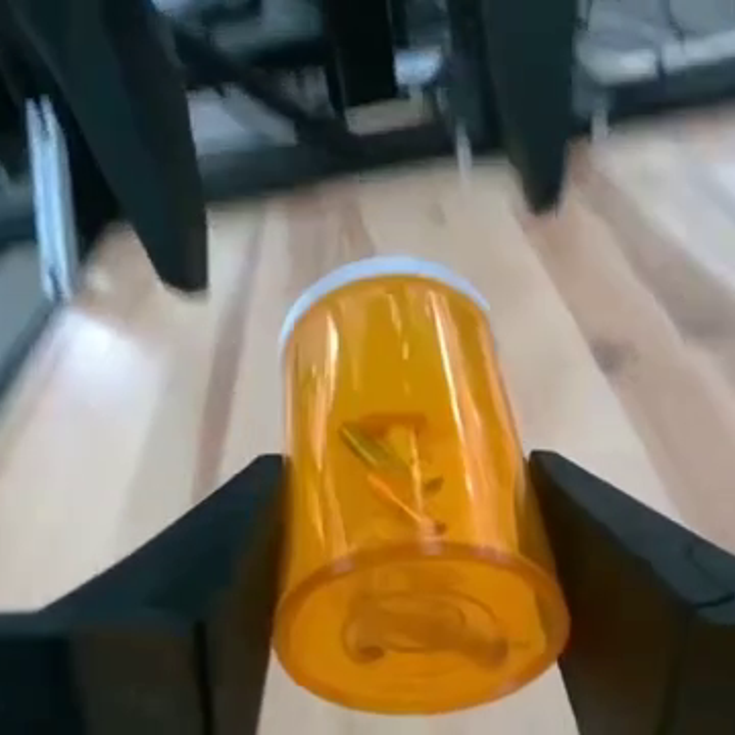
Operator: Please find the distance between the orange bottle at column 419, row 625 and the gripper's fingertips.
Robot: That's about 31 millimeters.
